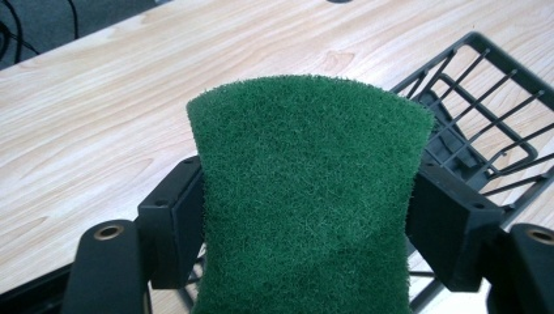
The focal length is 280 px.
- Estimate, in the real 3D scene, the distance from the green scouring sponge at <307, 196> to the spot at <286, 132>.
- ~1.8 cm
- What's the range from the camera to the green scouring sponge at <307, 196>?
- Estimated at 7.6 cm.
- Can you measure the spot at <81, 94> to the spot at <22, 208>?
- 11.7 cm or so.
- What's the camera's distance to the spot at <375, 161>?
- It's 7.5 cm away.
